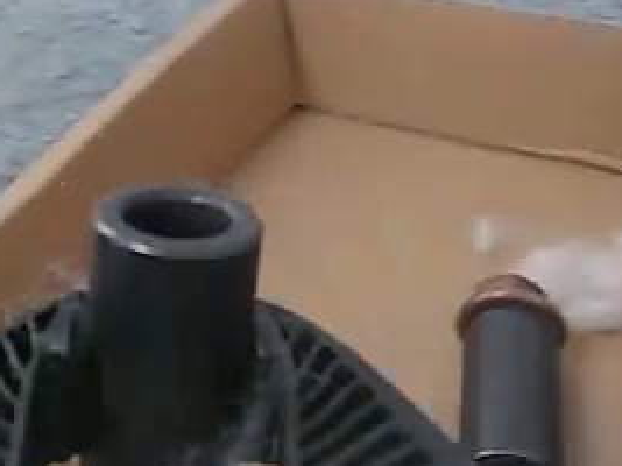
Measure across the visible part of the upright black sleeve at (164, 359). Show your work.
True size ≈ 1.7 cm
Edge pixels: (98, 356), (254, 363)
Size in the image = √((254 − 98)² + (363 − 356)²) = 156 px
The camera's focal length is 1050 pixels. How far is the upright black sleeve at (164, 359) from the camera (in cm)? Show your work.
Depth = focal length × true size / size in the image = 1050 × 1.7 / 156 = 11.4 cm
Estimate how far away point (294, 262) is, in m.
0.242
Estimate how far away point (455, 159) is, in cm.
26.6
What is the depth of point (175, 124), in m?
0.249
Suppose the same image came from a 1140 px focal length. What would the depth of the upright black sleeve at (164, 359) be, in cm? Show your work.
Depth = focal length × true size / size in the image = 1140 × 1.7 / 156 = 12.4 cm
